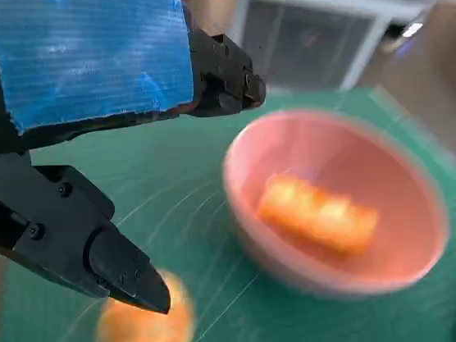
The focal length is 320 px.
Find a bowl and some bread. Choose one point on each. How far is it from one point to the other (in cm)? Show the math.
Bowl: at (400, 194), depth ≈ 32.1 cm
Bread: at (316, 212), depth ≈ 29.2 cm
Offset in the image plane ≈ 9.7 cm
Depth offset = 32.1 - 29.2 = 2.9 cm
Total distance = √(offset in the image plane² + depth offset²) = √(9.7² + 2.9²) = 10.1 cm
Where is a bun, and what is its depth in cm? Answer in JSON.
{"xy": [145, 326], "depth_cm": 23.7}
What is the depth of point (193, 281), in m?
0.317
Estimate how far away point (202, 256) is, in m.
0.337
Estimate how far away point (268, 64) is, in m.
1.297
